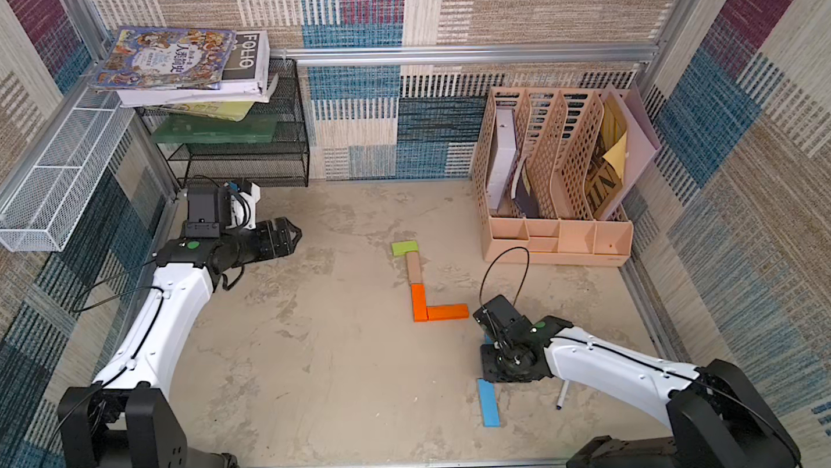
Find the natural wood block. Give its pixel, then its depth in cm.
(412, 257), 105.7 cm
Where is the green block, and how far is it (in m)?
(399, 248), 1.074 m
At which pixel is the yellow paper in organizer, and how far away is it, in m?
(616, 156), 0.914 m
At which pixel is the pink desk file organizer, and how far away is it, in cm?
(554, 171), 122.7 cm
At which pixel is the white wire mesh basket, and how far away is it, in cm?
(40, 217), 71.1 cm
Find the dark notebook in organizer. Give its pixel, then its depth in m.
(530, 204), 1.125 m
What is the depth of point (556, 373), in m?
0.615
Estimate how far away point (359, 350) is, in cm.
93.5
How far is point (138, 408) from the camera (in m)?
0.413
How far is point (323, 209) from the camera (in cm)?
118.2
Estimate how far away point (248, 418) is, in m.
0.843
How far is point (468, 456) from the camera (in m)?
0.796
